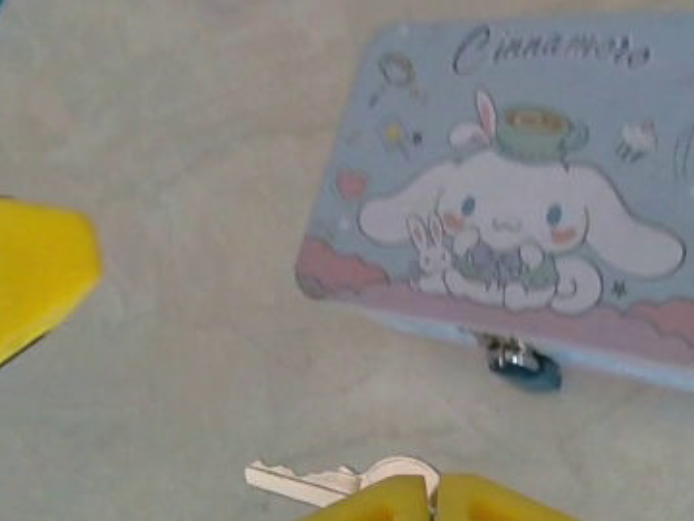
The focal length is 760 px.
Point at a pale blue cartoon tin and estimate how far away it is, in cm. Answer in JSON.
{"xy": [550, 186], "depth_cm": 27.9}
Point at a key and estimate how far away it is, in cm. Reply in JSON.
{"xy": [284, 481], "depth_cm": 37.0}
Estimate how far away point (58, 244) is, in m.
0.163
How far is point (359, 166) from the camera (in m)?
0.321
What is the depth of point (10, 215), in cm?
15.8
